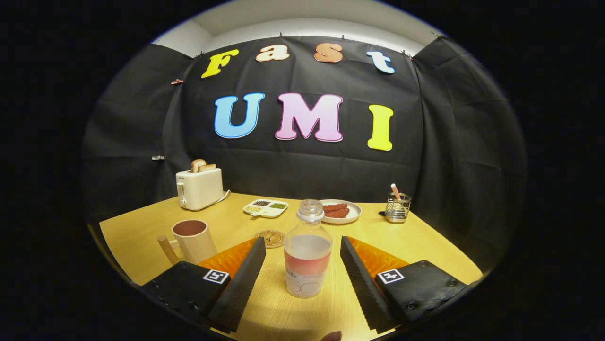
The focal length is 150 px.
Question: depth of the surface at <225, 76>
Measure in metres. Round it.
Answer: Approx. 0.69 m

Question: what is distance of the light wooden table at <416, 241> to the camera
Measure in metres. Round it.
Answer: Approx. 0.34 m

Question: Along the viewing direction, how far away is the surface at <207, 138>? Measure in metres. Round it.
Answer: Approx. 0.75 m

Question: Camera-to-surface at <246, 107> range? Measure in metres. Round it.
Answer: Approx. 0.72 m

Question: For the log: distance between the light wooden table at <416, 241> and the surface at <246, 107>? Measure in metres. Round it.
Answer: Approx. 1.00 m

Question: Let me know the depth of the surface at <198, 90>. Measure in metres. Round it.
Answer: Approx. 0.71 m

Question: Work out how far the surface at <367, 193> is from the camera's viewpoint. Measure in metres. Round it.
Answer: Approx. 0.75 m

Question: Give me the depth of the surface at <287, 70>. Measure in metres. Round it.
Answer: Approx. 0.68 m

